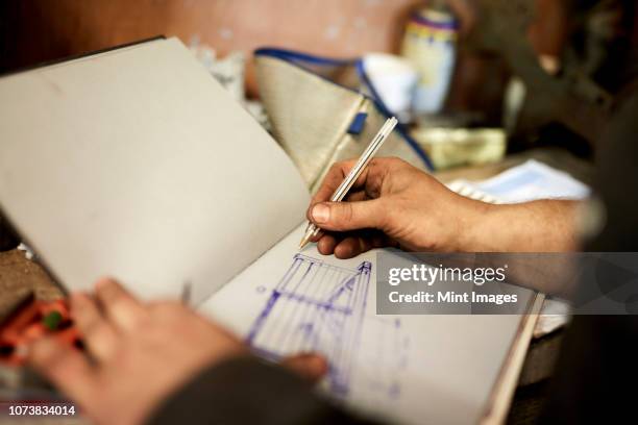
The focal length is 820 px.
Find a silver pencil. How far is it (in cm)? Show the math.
Location: (353, 174)
Opposite edges: (299, 248), (395, 118)
Span in the image = √((395 − 299)² + (248 − 118)²) = 162 px
Real span ≈ 13.0 cm
Depth = focal length × real span ÷ span in the image = 820 × 13.0 ÷ 162 = 65.8 cm
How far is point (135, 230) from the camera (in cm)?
57.5
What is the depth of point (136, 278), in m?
0.563
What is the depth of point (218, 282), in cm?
59.8
